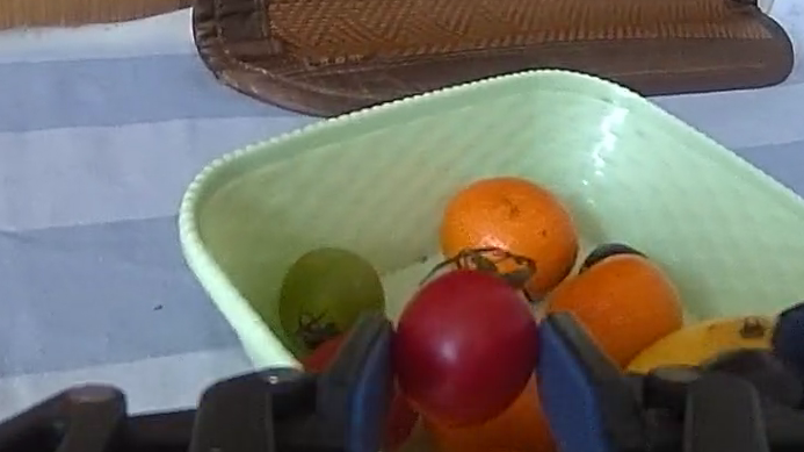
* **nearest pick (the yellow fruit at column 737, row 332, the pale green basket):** yellow fruit
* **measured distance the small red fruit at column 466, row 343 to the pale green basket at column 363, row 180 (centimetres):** 11
